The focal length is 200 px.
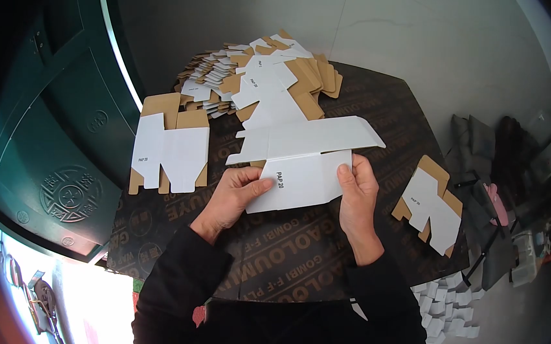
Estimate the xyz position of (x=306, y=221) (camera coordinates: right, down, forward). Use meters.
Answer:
(0.059, 0.094, 0.372)

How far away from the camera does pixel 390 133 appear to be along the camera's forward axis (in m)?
0.513

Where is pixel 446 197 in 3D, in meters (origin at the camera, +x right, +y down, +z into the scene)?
(0.461, 0.064, 0.388)

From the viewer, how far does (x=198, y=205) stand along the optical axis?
373mm

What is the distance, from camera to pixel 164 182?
37.7 centimetres

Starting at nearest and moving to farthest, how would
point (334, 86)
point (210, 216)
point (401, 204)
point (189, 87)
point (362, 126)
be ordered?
1. point (210, 216)
2. point (362, 126)
3. point (401, 204)
4. point (189, 87)
5. point (334, 86)

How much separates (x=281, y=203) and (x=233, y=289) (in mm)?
176

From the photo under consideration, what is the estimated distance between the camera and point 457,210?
1.190 ft

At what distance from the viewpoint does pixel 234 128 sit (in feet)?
1.531

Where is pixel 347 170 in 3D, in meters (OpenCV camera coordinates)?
(0.110, -0.002, 0.290)

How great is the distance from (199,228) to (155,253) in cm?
14.7

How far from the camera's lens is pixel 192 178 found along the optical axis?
389 millimetres

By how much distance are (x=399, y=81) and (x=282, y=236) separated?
802 mm

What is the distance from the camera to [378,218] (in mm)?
379

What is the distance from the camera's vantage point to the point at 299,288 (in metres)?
0.307

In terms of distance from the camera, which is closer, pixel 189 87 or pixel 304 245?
pixel 304 245

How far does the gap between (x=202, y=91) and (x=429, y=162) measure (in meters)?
0.671

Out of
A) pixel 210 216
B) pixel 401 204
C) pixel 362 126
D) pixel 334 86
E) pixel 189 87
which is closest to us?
pixel 210 216

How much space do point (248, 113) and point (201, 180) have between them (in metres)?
0.175

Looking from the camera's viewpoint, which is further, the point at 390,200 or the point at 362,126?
the point at 390,200

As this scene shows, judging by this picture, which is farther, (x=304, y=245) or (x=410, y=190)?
(x=410, y=190)

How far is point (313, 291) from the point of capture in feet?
0.996

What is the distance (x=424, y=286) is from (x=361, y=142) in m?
1.249
